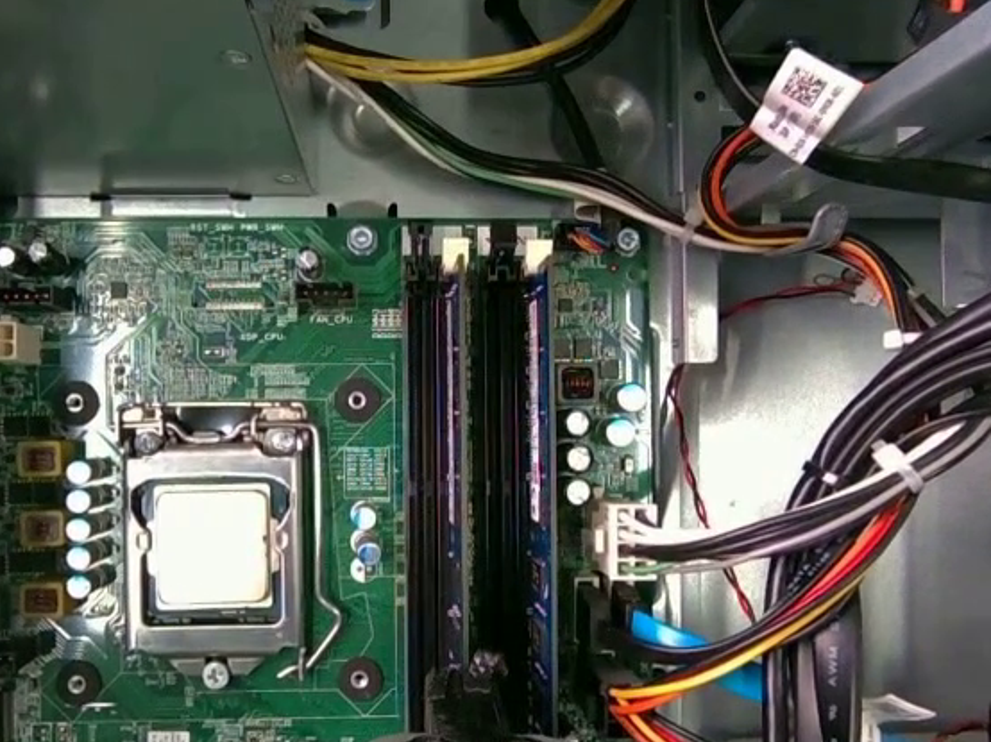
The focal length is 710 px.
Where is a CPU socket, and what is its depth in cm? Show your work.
Location: (213, 546)
Edges: (220, 404), (220, 658)
Span in pixels = 658 − 404 = 254 px
True span ≈ 6.7 cm
Distance = focal length × true span ÷ span in pixels = 710 × 6.7 ÷ 254 = 18.7 cm
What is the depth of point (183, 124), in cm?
15.3
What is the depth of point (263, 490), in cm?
18.6
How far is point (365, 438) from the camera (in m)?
0.192
